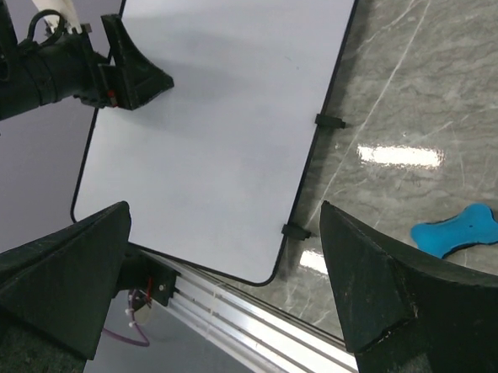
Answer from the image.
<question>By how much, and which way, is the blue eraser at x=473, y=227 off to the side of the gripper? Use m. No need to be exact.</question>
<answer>0.22 meters right</answer>
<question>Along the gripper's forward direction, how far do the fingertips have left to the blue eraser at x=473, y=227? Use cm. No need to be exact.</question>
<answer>7 centimeters</answer>
